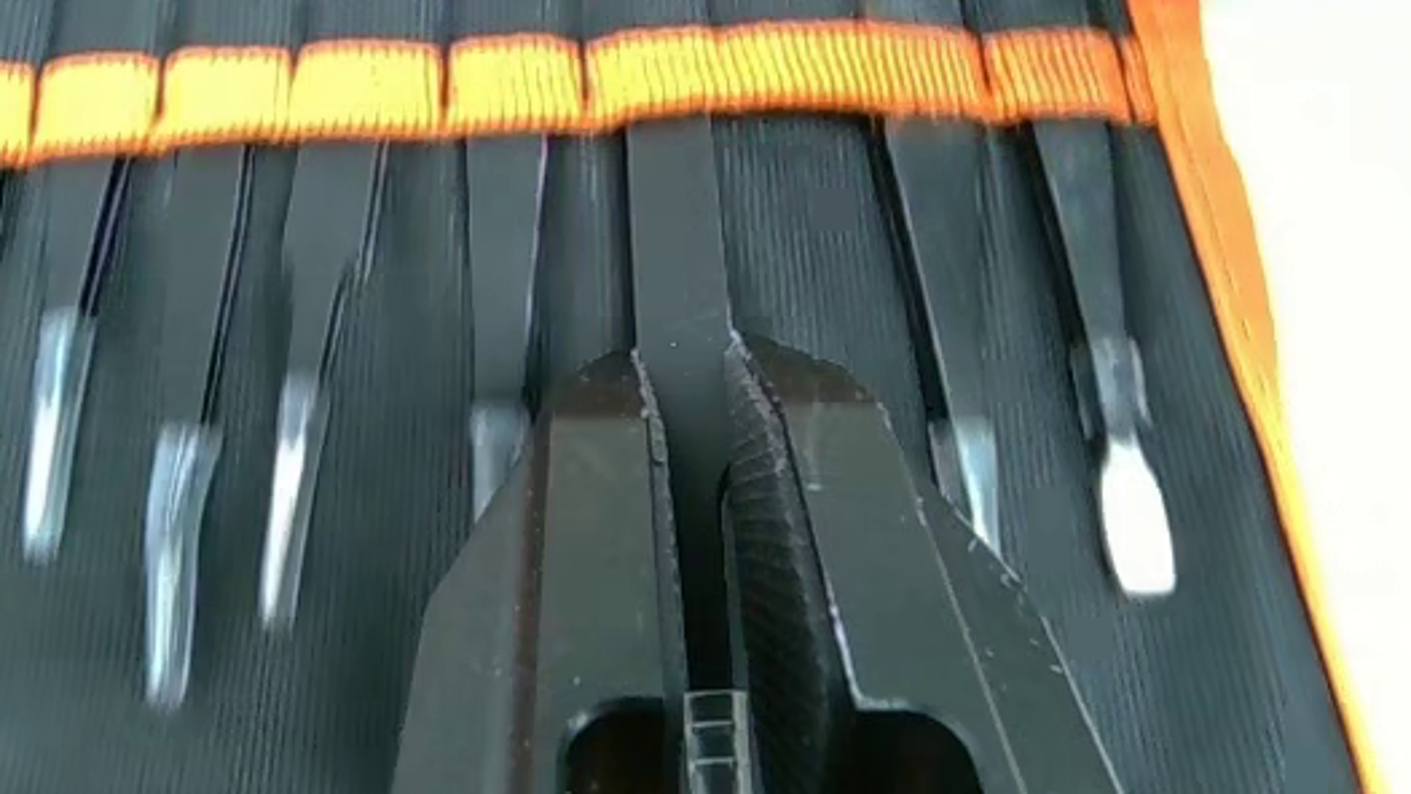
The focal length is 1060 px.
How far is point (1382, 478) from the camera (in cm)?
11.5
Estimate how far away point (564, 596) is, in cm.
6.2
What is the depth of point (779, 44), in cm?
11.3
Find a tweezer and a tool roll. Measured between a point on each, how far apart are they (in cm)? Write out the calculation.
Tweezer: at (339, 178), depth ≈ 11.0 cm
Tool roll: at (494, 347), depth ≈ 10.6 cm
Offset in the image plane ≈ 2.4 cm
Depth offset = 11.0 - 10.6 = 0.4 cm
Total distance = sqrt(offset in the image plane^2 + depth offset^2) = sqrt(2.4^2 + 0.4^2) = 2.4 cm
